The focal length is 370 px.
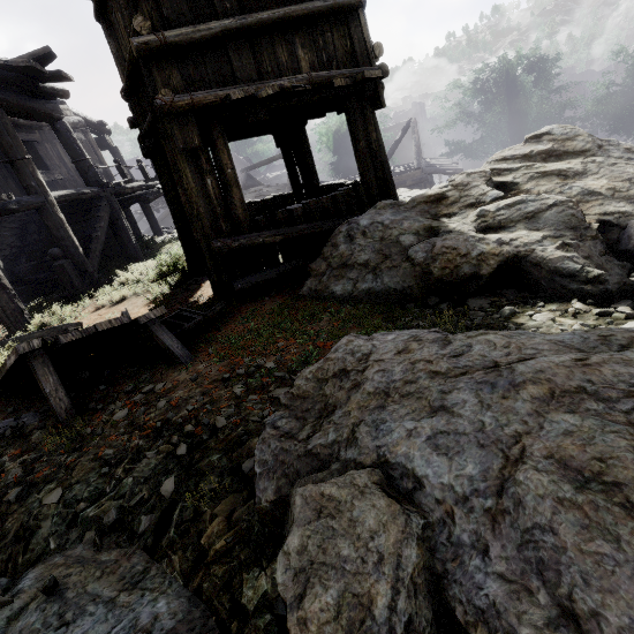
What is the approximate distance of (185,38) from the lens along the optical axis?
189 inches

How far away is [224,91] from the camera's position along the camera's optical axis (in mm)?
5143

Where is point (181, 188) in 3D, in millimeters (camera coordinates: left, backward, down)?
(2182, -6023, -2093)

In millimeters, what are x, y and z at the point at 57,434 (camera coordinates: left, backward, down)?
(2533, -3789, 1139)

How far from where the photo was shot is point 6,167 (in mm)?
10670

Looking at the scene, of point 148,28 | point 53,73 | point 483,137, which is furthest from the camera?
point 483,137

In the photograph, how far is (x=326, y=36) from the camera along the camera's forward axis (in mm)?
5808

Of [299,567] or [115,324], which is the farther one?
[115,324]

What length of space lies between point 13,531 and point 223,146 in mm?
4943

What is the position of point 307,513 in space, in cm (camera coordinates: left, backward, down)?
(3, -148, 77)

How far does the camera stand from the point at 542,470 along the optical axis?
1.22 meters

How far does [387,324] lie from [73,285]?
829 cm

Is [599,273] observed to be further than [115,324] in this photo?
No

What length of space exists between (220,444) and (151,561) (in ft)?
2.67

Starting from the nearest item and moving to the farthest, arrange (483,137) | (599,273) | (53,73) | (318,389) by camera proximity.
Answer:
(318,389) < (599,273) < (53,73) < (483,137)

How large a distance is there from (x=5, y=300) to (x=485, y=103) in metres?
36.3

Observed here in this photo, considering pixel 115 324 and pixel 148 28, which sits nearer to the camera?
pixel 115 324

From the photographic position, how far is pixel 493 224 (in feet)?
14.1

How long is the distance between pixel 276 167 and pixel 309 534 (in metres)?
62.8

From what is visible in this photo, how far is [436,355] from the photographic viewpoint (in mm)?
1932

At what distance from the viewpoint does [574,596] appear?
960 mm

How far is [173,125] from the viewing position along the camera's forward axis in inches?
200

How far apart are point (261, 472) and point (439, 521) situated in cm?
102
